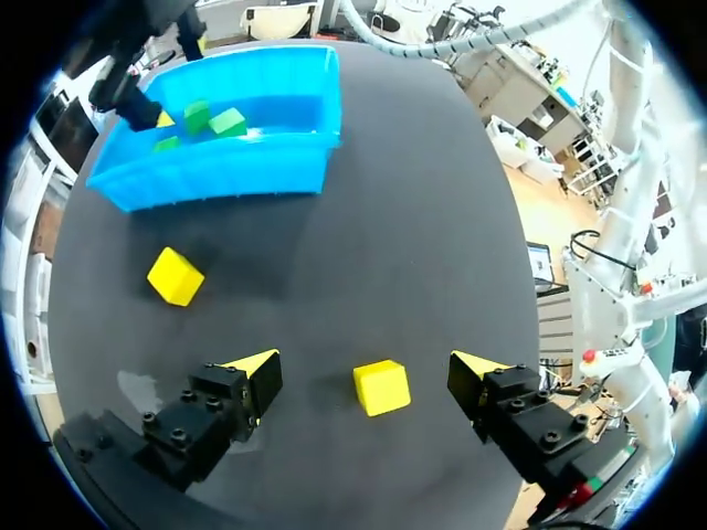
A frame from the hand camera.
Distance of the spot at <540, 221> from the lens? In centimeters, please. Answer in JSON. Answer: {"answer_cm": 140.8}
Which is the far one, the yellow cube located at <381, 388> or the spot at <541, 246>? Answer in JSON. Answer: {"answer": "spot at <541, 246>"}
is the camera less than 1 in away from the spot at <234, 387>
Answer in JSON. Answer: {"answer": false}
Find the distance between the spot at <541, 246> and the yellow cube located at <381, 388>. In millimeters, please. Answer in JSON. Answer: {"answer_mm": 1100}
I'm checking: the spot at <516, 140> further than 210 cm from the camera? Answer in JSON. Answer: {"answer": false}
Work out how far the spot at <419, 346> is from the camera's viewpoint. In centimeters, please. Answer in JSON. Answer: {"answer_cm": 18.4}
